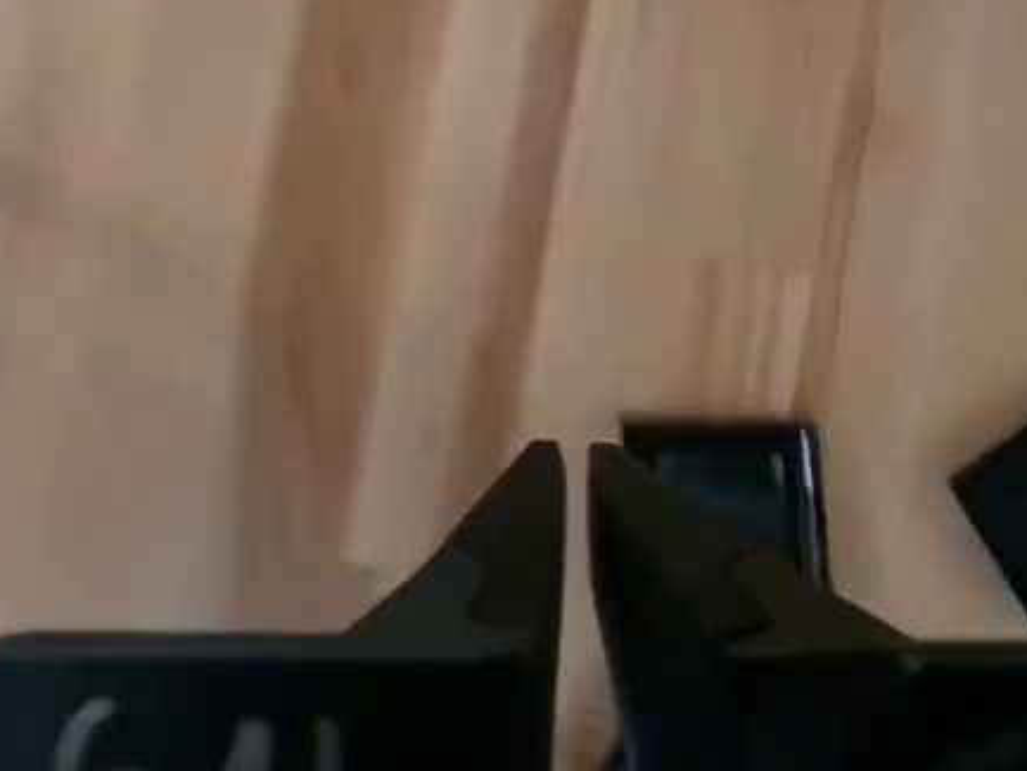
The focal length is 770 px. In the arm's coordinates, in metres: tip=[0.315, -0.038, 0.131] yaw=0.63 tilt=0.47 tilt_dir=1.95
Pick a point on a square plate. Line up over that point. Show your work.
Square plate: pixel (729, 480)
Going straight down, the gripper lands at: (498, 455)
Error right in the picture ≈ 0.069 m
Error up in the picture ≈ -0.008 m
Picture right, in the arm's axes = (cos(yaw), sin(yaw)) = (cos(0.63), sin(0.63)) = (0.808, 0.589)
Picture up, in the arm's axes = (-sin(yaw), cos(yaw)) = (-0.589, 0.808)
Move = error right · picture right + error up · picture up = 0.069 · (0.808, 0.589) + (-0.008) · (-0.589, 0.808) = (0.060, 0.034) m
Goal = tip + move = (0.315, -0.038) + (0.060, 0.034) = (0.375, -0.004) m
Length of the move = √(0.060² + 0.034²) = 0.069 m
Lined up before moving (within 0.02 m)? 0.069 ≥ 0.02, so no
